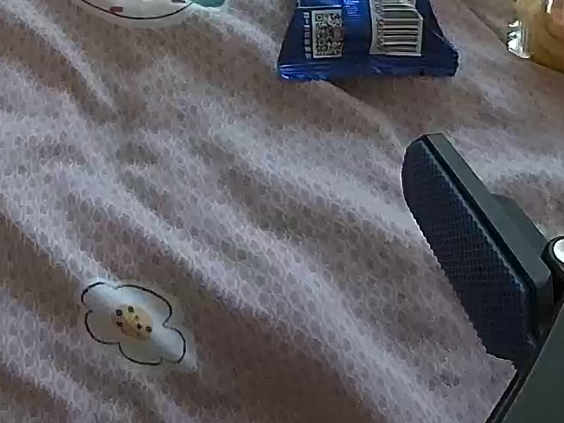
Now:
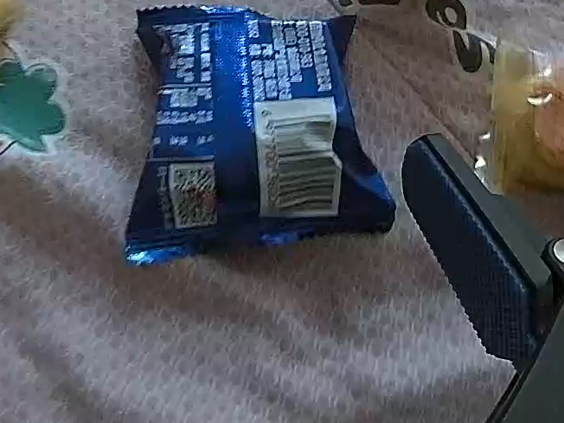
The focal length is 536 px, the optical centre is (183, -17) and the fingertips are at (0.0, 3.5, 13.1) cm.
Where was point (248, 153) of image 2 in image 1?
[363, 5]
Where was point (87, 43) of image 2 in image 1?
out of view
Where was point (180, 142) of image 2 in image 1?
out of view
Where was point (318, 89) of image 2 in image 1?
out of view
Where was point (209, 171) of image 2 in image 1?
[338, 14]
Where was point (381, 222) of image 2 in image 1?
[449, 69]
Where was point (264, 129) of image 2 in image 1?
out of view
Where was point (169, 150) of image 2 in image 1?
[311, 1]
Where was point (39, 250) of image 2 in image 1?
[208, 79]
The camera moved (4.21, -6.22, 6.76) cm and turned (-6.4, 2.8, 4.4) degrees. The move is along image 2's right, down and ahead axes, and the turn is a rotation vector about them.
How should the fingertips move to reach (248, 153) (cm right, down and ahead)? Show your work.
Same point in image 1: (363, 5)
Lens distortion: small
With the camera's turn undone = (363, 5) rotated by (6.4, -2.8, -4.4) degrees = (334, -68)
Shift in y = -68 - 153 = -221 px
Pixels from centre = -68 - (-17) = -51 px
Depth = (focal length · move down - pixels from centre · move ahead) / shift = (536 · (-6.22) - (-51) · 6.76) / (-221) = (-3333.92 - (-344.76)) / (-221) = -2989.16 / (-221) = 13.5 cm
Right of the camera = (x - centre x) · depth / focal length = (248 - 183) · 13.5 / 536 = 1.6 cm
Down from the camera = (y - centre y) · depth / focal length = (153 - (-17)) · 13.5 / 536 = 4.3 cm
Offset = (right, down, depth) - fingertips = (1.6, 4.3, 13.5) - (0.0, 3.5, 13.1) = (1.6, 0.8, 0.4) cm
Would the fingertips close on that exact spot? maybe
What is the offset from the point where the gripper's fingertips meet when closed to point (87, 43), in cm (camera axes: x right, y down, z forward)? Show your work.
Same point in image 1: out of view, so can't triangulate
Depth by eye ≈ 17.6 cm
Right of the camera = (x - centre x) · depth / focal length = (87 - 183) · 17.6 / 536 = -3.2 cm
Down from the camera = (y - centre y) · depth / focal length = (43 - (-17)) · 17.6 / 536 = 2.0 cm
Offset = (right, down, depth) - fingertips = (-3.2, 2.0, 17.6) - (0.0, 3.5, 13.1) = (-3.2, -1.5, 4.5) cm
Would the fingertips close on that exact spot? no
